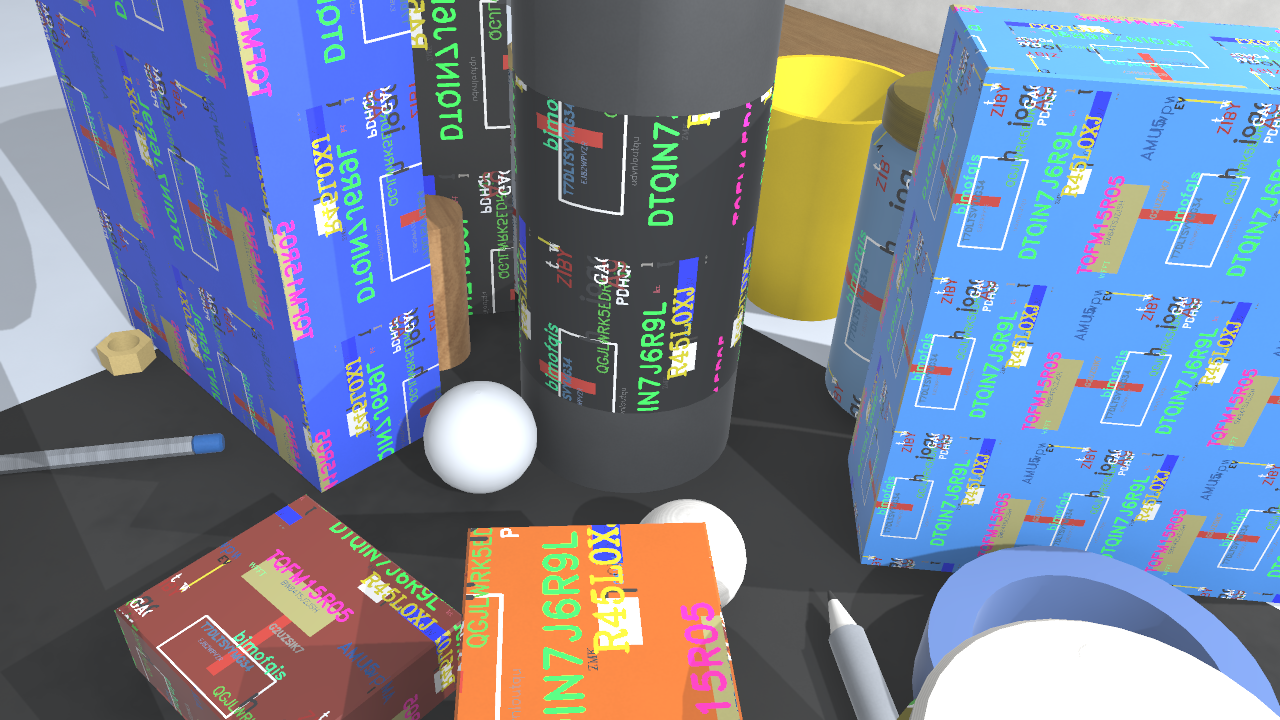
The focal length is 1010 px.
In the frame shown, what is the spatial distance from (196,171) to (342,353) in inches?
3.07

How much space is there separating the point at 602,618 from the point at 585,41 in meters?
0.163

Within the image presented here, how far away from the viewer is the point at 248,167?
31.4 cm

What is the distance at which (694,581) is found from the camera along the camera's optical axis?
0.856 ft

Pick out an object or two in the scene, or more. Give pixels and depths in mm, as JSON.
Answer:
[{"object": "ball", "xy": [480, 437], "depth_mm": 365}, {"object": "box", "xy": [295, 628], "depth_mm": 301}]

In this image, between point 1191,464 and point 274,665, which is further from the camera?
point 1191,464

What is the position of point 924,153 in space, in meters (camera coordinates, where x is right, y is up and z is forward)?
(0.091, 0.066, 0.326)

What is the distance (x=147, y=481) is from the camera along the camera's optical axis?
1.275 feet

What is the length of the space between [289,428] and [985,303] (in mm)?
252

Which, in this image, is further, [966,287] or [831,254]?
[831,254]

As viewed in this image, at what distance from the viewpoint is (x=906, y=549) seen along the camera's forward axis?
0.365 m

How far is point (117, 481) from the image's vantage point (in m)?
0.388

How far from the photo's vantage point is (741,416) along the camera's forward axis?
0.438m

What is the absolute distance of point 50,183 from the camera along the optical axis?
0.580 m

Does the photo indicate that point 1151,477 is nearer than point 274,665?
No

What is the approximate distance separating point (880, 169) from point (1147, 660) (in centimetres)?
22.6

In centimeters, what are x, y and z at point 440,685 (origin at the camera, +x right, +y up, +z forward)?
(-6.1, -10.0, 31.1)

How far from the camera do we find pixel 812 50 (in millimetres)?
2880
